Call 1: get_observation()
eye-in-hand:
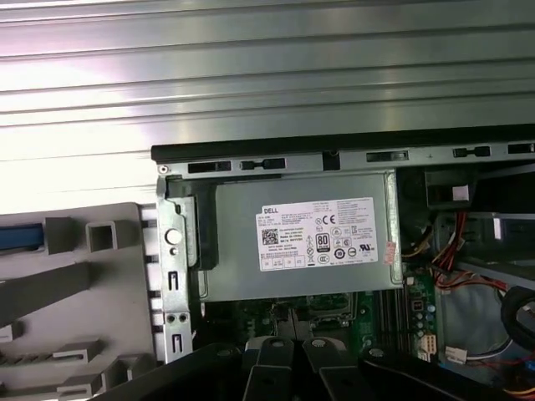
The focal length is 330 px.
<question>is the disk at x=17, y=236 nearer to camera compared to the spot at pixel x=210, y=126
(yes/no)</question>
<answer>yes</answer>
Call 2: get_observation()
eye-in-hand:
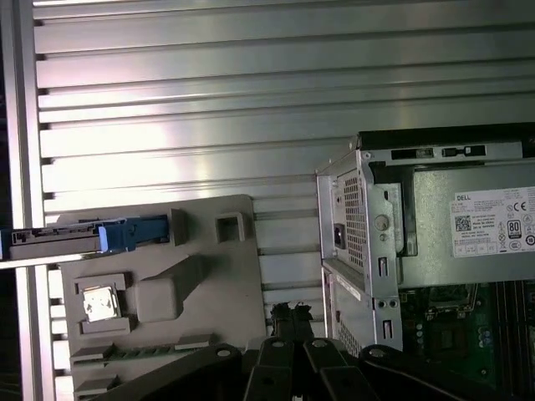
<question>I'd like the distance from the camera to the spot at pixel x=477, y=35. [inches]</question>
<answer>14.9</answer>
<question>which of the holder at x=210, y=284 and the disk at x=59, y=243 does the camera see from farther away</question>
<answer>holder</answer>
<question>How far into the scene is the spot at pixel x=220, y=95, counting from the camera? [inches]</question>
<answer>14.7</answer>
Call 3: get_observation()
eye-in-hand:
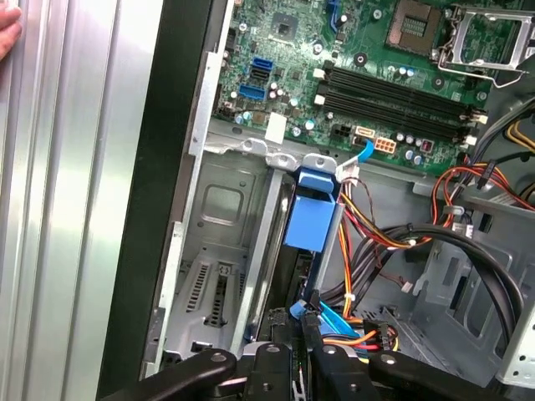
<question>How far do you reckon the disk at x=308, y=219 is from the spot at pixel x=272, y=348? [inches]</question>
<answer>2.9</answer>
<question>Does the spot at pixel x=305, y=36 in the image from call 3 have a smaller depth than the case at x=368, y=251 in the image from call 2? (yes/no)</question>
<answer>no</answer>
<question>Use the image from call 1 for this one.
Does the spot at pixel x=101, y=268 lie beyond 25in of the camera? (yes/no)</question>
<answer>no</answer>
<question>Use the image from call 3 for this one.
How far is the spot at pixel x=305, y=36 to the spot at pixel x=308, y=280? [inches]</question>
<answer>8.6</answer>
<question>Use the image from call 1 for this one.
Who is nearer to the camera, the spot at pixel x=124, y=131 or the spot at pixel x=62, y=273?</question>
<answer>spot at pixel x=62, y=273</answer>
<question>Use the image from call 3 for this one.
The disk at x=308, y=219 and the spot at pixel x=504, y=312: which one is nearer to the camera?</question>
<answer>disk at x=308, y=219</answer>
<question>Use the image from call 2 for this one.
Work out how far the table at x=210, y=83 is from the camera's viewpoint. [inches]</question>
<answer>14.8</answer>
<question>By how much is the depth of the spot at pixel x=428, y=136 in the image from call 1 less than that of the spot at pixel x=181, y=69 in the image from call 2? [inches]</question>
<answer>6.6</answer>
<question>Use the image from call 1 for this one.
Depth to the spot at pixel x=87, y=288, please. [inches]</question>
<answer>14.3</answer>
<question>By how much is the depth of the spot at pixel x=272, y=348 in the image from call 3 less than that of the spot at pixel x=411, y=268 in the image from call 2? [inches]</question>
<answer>4.0</answer>
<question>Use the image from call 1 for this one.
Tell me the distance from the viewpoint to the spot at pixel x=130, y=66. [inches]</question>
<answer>14.8</answer>
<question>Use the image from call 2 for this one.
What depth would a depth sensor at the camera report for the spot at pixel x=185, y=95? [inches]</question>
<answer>14.7</answer>
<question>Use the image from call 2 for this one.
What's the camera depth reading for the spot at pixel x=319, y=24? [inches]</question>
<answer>14.8</answer>
